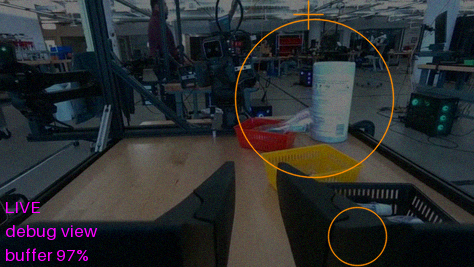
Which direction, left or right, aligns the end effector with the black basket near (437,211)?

Right

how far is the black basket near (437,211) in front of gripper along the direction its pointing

Approx. 16.4 centimeters

